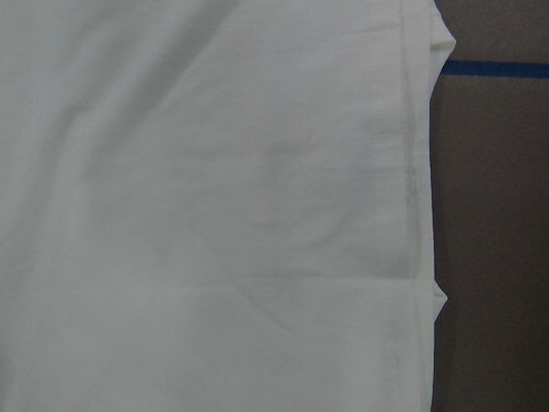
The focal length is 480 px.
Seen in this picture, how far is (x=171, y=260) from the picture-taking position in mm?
317

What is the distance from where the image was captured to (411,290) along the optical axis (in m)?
0.295

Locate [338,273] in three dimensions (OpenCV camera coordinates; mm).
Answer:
(41, 43, 304)

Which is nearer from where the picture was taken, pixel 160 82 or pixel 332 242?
pixel 332 242

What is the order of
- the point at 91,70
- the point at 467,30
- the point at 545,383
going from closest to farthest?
the point at 545,383 → the point at 467,30 → the point at 91,70

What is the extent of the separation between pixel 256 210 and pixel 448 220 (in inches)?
4.85

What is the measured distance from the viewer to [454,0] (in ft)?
1.055

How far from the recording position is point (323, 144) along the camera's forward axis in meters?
0.313

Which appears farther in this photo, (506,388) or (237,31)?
(237,31)

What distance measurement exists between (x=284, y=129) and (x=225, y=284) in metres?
0.111

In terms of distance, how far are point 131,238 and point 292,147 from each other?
4.90 inches

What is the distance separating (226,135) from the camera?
0.324 meters

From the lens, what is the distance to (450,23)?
32.0 centimetres

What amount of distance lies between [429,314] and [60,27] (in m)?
0.324

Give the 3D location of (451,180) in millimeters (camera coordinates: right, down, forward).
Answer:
(113, -16, 306)

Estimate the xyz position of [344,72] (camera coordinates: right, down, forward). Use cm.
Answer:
(4.6, -8.8, 31.8)

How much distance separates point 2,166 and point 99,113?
7.9 centimetres

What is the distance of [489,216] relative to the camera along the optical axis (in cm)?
30.1

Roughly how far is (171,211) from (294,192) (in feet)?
0.275

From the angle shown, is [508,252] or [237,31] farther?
[237,31]

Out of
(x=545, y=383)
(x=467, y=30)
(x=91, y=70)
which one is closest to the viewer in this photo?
(x=545, y=383)

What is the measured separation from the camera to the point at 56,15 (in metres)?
0.351

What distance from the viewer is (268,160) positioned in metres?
0.318
